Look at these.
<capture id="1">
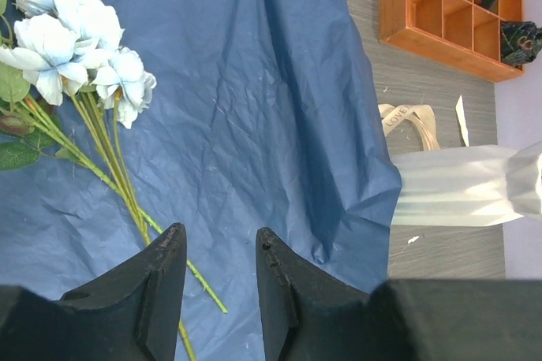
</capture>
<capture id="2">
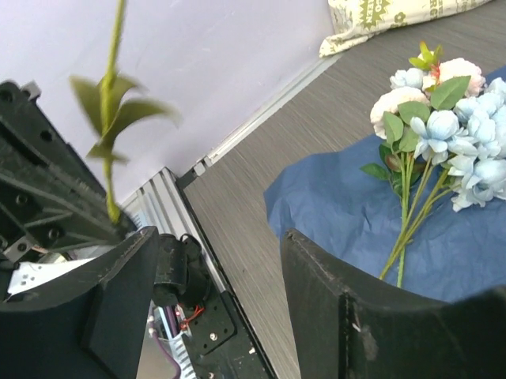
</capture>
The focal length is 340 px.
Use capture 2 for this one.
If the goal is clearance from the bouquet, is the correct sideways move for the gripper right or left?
Left.
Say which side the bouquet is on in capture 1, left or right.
Left.
